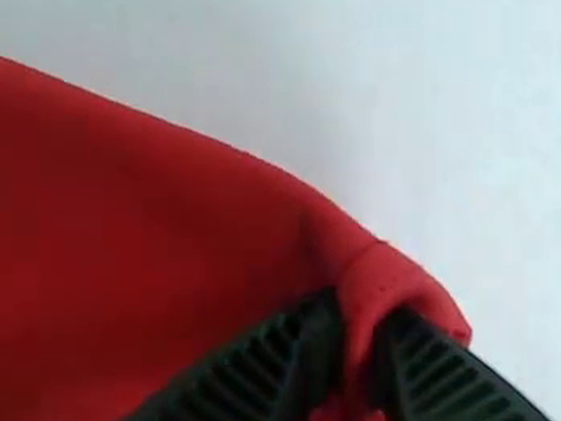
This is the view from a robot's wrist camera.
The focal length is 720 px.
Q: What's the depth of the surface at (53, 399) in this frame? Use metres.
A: 0.172 m
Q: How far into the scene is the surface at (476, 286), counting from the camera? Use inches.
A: 7.2 in
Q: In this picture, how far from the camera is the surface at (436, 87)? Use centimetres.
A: 18.4 cm
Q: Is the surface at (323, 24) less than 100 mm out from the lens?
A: No
